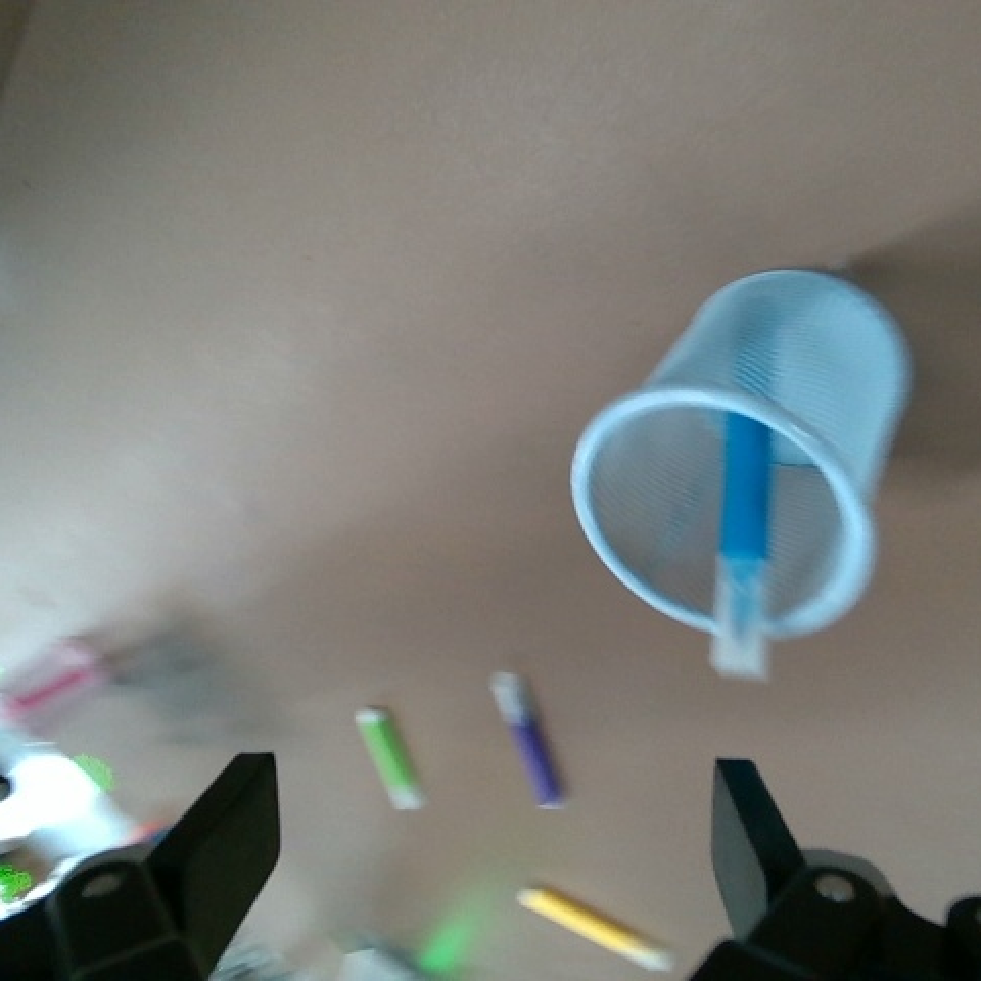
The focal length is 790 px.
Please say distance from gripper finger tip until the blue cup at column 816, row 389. 0.191 m.
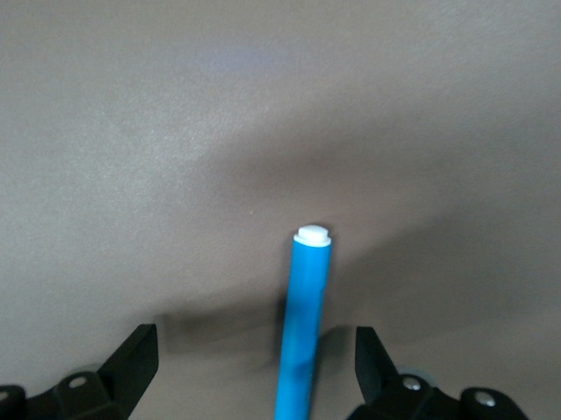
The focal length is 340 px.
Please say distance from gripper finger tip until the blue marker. 0.031 m.
